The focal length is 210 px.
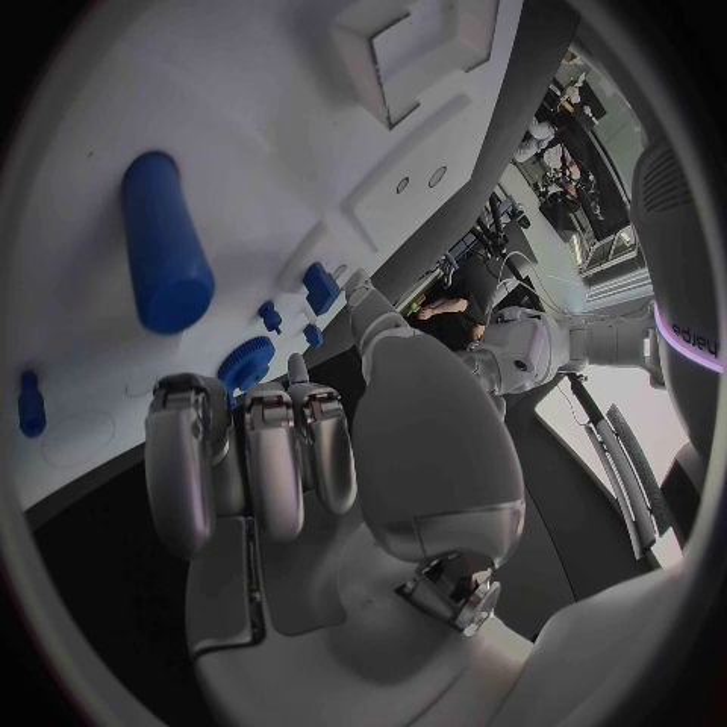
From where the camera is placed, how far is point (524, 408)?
196.3 centimetres

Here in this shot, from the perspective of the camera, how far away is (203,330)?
0.105m

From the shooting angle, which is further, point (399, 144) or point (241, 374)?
point (241, 374)

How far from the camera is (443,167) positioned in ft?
0.458

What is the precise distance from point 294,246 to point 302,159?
0.050 metres

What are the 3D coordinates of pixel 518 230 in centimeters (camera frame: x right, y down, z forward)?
(116.5, -76.8, 108.6)

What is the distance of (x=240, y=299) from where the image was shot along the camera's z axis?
115mm

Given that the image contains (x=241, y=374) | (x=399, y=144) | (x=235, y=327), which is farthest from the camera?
(x=241, y=374)

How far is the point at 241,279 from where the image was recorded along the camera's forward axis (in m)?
0.103

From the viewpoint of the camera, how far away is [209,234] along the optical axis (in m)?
0.065

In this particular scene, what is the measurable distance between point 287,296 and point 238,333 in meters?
0.047

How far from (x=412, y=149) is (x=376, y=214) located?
1.96 inches

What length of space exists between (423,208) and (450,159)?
5.9 centimetres

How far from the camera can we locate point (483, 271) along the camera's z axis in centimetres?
129.5

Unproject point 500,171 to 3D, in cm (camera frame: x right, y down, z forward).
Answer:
(27.9, -30.0, 27.2)

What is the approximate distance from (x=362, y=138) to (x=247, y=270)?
8.6cm

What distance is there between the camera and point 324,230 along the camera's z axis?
12.5cm

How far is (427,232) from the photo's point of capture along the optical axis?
309 millimetres

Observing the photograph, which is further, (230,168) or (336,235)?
(336,235)

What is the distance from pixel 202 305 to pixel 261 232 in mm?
73

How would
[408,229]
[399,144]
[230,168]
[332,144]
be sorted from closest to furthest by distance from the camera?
[230,168]
[332,144]
[399,144]
[408,229]

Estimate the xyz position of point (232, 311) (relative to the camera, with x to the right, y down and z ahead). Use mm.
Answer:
(-82, -27, 117)

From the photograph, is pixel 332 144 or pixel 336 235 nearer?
pixel 332 144
